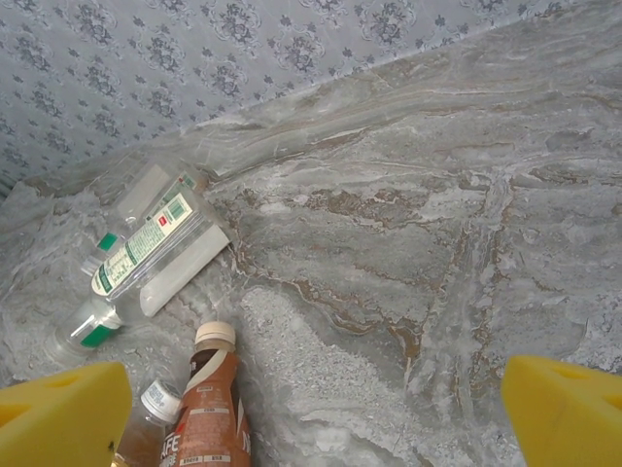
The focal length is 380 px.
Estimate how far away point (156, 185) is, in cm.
43.1
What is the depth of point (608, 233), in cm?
26.1
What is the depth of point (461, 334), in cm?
26.3
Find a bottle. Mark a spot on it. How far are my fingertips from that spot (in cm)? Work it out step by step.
Where the fingertips would meet: pixel (316, 377), depth ≈ 9.3 cm
Bottle: pixel (134, 282), depth ≈ 34.2 cm
Ahead = object depth - fingertip depth = 34.2 - 9.3 = 24.9 cm
Right of the fingertips ≈ -16.2 cm
Down from the fingertips ≈ 0.9 cm
Straight-line distance = √(ahead² + right² + down²) = √(24.9² + (-16.2)² + 0.9²) = 29.7 cm
